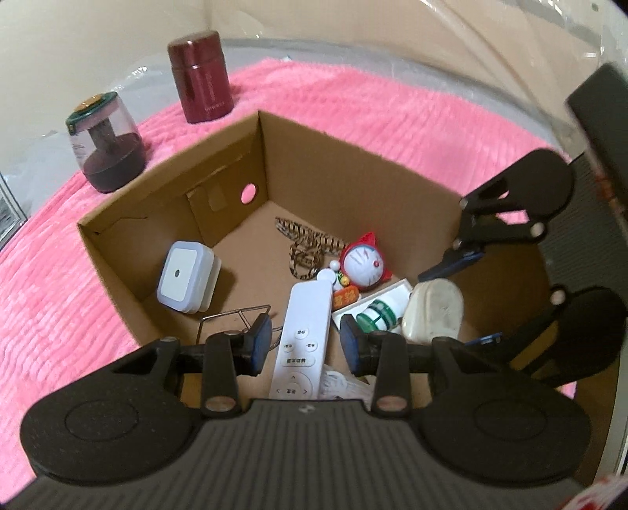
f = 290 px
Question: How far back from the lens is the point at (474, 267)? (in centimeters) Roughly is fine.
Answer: 22

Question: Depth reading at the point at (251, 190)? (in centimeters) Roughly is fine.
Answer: 34

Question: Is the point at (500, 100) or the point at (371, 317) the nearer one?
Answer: point at (371, 317)

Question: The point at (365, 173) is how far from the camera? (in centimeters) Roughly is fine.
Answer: 25

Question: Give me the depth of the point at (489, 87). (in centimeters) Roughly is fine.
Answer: 67

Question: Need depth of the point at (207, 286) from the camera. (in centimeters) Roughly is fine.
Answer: 25

